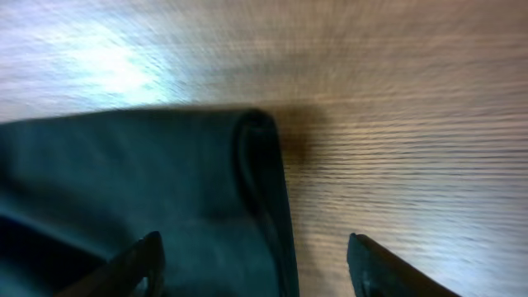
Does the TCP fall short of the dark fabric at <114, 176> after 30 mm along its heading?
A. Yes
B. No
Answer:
A
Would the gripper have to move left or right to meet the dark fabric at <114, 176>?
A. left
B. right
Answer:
A
